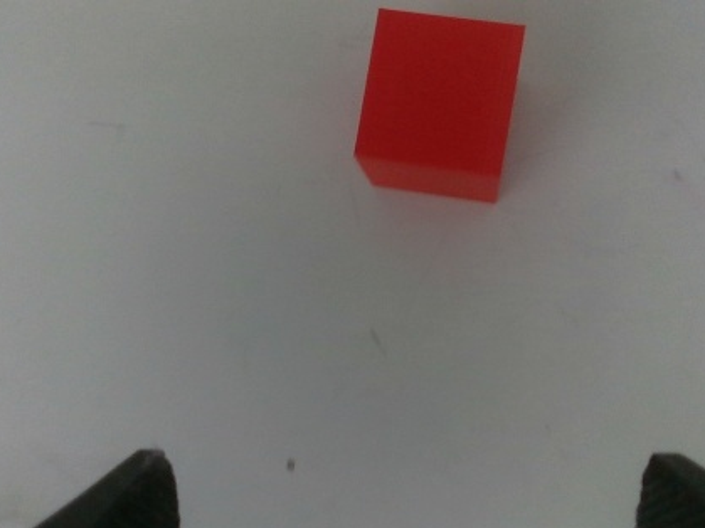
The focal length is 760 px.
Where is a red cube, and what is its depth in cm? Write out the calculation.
Location: (438, 103)
Edges: (365, 92), (510, 115)
Apparent size = √((510 - 365)² + (115 - 92)²) = 147 px
Physical size ≈ 4.7 cm
Depth = focal length · physical size / apparent size = 760 · 4.7 / 147 = 24.3 cm
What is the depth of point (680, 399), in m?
0.28
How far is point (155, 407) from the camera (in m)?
0.30
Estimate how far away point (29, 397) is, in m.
0.31
